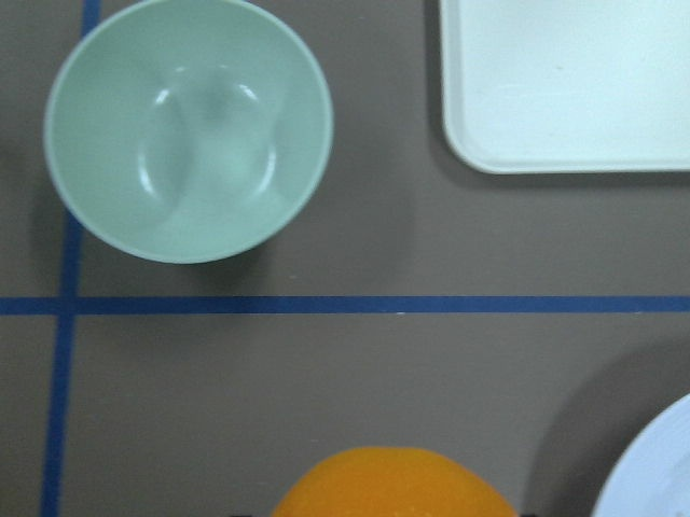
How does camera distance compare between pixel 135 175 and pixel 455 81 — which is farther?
pixel 455 81

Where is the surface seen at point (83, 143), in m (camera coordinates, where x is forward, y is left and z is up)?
(0.256, 0.134, 0.060)

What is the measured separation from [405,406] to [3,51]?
0.31 metres

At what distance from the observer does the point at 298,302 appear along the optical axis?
29.3cm

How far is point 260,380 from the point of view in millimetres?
287

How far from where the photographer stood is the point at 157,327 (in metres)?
0.28

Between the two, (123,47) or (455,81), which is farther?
(455,81)

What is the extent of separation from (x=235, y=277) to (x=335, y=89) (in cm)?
12.8

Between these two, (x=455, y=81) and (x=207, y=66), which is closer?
(x=207, y=66)

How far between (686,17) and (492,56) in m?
0.14

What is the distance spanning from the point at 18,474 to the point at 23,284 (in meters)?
0.10

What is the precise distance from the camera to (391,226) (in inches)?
11.85

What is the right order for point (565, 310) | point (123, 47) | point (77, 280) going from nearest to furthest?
point (123, 47)
point (77, 280)
point (565, 310)

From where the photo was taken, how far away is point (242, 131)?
0.29 meters

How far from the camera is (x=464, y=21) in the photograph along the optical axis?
312 mm

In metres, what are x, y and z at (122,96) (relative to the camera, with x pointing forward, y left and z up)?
(0.271, 0.121, 0.089)

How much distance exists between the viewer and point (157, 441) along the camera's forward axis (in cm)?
27.8

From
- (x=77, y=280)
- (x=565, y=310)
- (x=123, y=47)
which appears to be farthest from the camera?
(x=565, y=310)

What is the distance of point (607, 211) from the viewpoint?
31.1 cm

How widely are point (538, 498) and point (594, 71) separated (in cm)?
26.4

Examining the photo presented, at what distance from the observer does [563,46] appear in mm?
316

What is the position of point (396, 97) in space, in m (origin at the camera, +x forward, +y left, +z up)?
(0.304, -0.031, 0.099)

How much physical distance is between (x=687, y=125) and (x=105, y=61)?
34.8cm
